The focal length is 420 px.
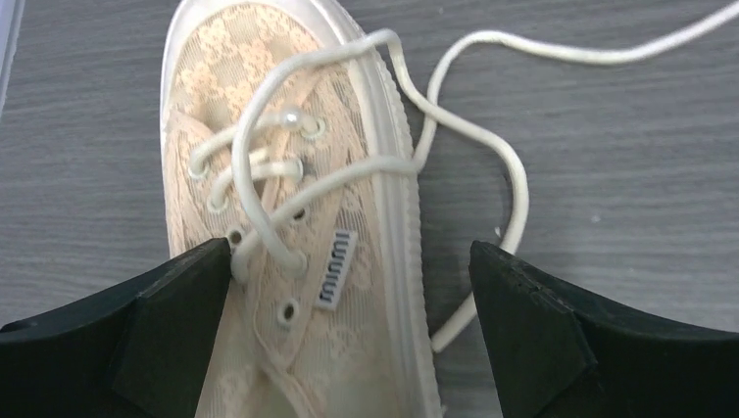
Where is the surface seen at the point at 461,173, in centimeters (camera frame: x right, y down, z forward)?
(3.9, -1.5, 18.1)

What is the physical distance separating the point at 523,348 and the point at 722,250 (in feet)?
0.342

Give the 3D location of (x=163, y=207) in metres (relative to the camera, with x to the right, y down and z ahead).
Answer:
(-0.107, -0.001, 0.215)

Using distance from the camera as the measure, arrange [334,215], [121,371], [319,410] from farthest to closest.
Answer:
[334,215], [319,410], [121,371]

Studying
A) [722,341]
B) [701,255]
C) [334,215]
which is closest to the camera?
[722,341]

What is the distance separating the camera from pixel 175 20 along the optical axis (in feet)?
0.563

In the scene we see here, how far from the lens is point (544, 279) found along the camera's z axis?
109 mm

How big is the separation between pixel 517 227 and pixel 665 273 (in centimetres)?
5.4

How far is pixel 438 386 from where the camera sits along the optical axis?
0.169 metres

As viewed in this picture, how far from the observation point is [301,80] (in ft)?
0.505

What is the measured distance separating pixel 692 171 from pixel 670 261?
36mm

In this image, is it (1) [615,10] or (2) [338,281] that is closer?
(2) [338,281]

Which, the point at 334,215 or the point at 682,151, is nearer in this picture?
the point at 334,215

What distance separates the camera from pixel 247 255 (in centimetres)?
12.9

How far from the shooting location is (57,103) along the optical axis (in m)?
0.248

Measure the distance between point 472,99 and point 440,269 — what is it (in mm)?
76

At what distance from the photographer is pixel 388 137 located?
0.158 metres

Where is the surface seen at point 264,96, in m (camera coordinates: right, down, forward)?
(-0.035, -0.038, 0.139)

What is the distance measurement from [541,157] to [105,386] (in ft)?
0.542

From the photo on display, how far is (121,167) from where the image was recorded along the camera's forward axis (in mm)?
227

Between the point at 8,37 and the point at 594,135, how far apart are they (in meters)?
0.355

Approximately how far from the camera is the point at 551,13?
0.613ft

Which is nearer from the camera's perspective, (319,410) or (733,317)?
(319,410)
